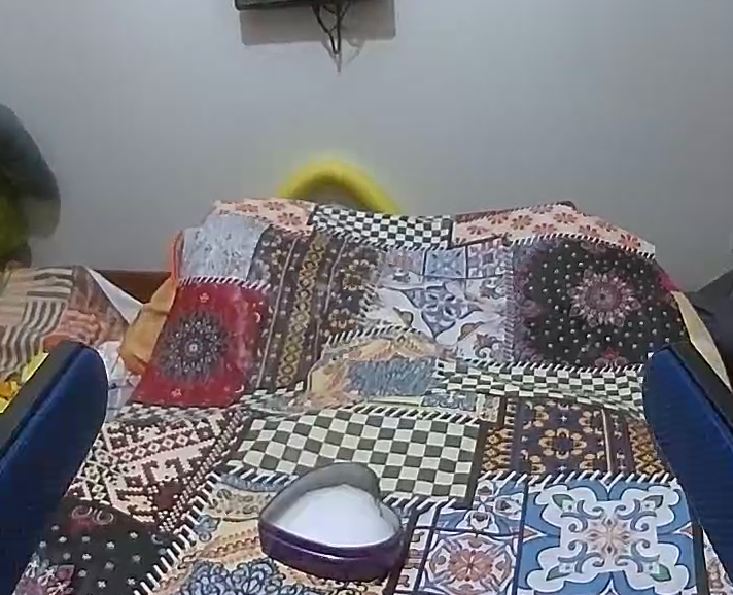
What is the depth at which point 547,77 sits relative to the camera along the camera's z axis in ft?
5.072

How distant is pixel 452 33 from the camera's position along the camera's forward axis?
5.012ft

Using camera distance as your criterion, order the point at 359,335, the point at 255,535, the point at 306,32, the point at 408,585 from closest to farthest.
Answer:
the point at 408,585 → the point at 255,535 → the point at 359,335 → the point at 306,32

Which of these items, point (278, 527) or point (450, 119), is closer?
point (278, 527)

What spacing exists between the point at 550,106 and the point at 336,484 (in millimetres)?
1362

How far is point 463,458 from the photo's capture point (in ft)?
1.775

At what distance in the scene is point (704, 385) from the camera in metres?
0.099

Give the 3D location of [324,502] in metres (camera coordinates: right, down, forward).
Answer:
(-0.032, 0.160, 0.473)

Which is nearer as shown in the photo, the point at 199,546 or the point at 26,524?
the point at 26,524

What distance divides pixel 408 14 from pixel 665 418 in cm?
159.7

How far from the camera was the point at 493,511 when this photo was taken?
480mm

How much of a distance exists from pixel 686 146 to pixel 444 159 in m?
0.691

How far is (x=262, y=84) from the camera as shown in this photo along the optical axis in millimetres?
1655

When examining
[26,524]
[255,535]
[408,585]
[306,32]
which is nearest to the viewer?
[26,524]

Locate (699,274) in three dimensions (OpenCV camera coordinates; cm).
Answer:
(100.5, -3.3, 174.4)

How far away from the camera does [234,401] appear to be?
2.644ft

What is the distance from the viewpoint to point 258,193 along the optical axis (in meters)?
1.799

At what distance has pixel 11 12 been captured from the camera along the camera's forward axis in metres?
1.633

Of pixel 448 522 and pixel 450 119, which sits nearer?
pixel 448 522

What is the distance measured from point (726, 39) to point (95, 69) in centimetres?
182.7

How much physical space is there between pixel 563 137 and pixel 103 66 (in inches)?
52.98

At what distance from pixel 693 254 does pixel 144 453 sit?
1.670 metres

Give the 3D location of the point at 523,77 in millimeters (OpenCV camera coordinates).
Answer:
(414, -564, 1554)
